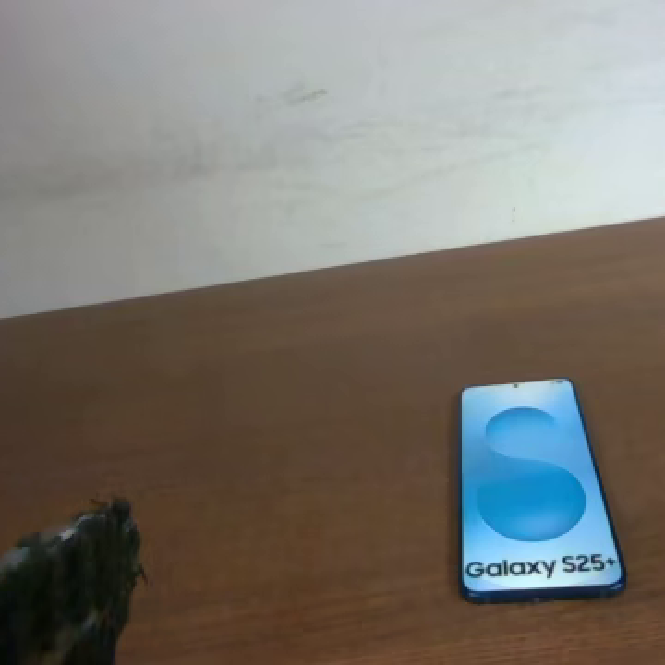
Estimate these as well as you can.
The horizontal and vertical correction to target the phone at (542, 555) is 5.7 centimeters to the right and 14.8 centimeters down.
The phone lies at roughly 28.6 centimeters from the camera.
